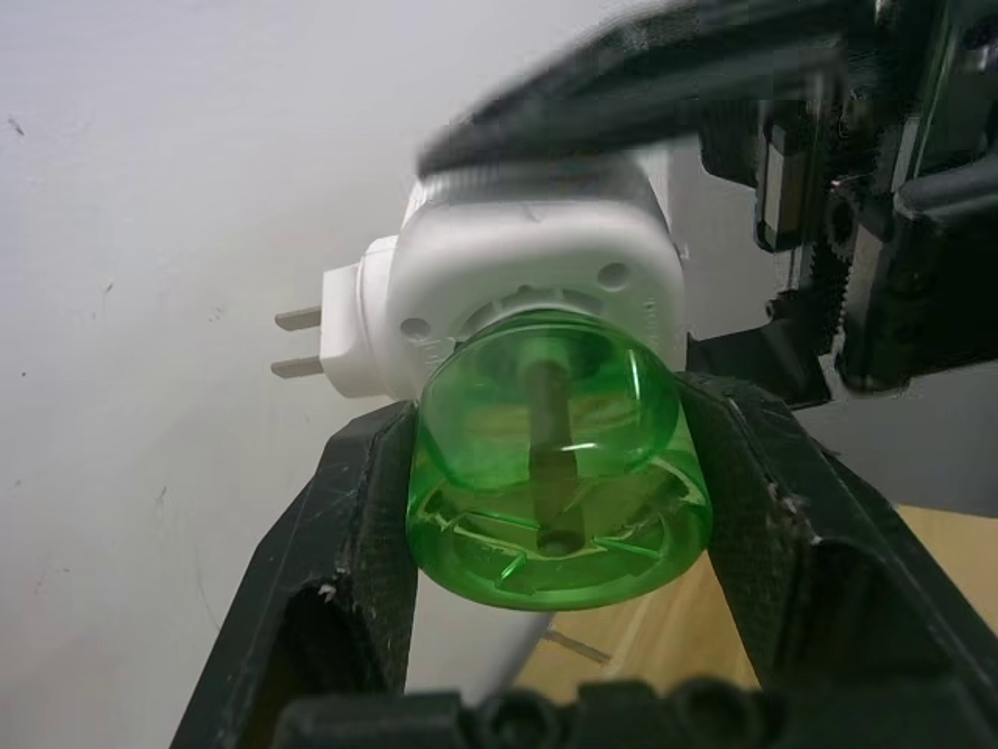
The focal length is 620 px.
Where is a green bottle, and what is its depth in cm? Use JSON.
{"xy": [559, 492], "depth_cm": 8.6}
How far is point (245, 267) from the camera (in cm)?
30.6
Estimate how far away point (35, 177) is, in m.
0.230
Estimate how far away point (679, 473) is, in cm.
8.3
